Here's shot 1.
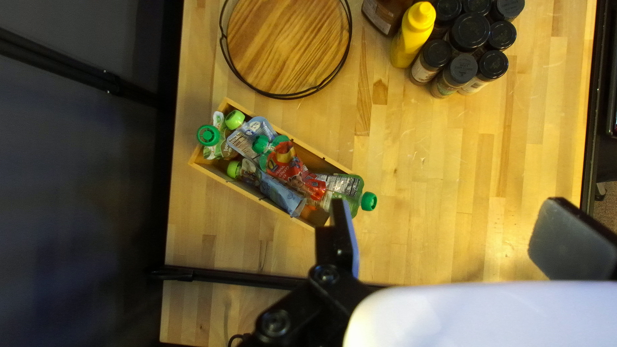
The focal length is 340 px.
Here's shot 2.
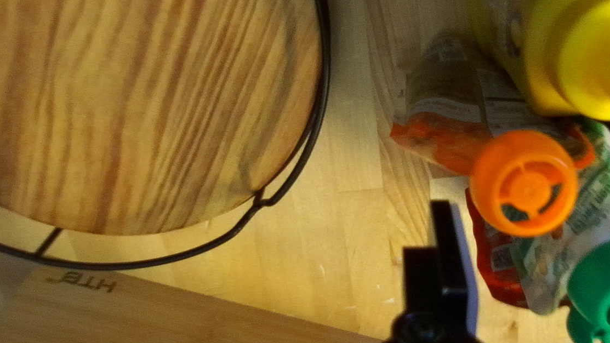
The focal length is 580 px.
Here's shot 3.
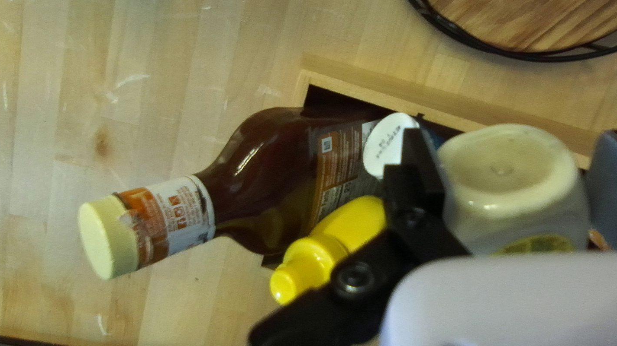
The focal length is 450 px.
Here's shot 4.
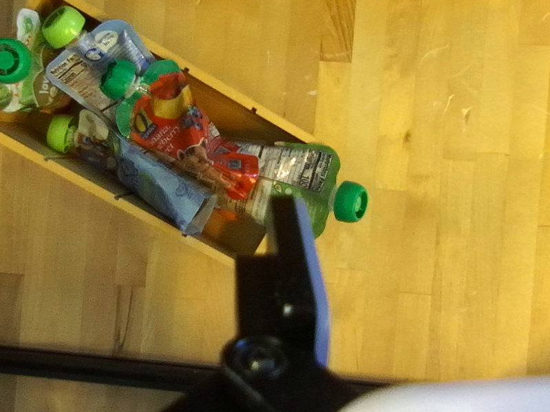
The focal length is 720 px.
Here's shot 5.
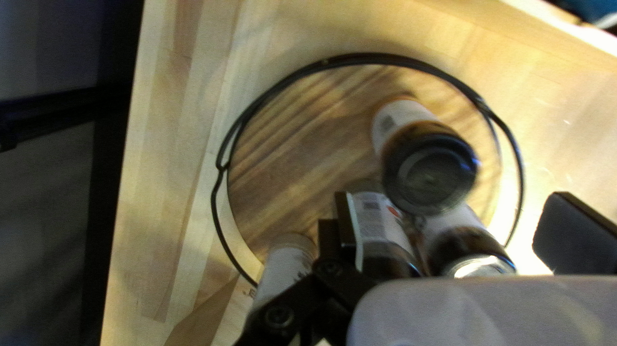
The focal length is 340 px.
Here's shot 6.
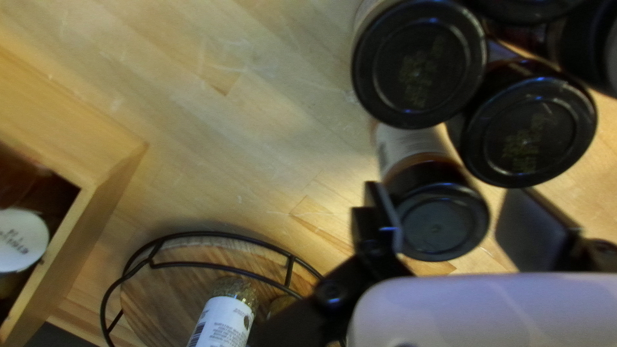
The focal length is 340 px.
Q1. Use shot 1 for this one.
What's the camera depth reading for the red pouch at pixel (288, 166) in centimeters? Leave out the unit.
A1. 55.2

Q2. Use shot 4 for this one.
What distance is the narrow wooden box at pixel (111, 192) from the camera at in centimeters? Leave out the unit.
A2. 56.8

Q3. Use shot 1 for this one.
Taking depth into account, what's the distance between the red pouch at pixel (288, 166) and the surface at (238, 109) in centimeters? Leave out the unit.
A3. 12.6

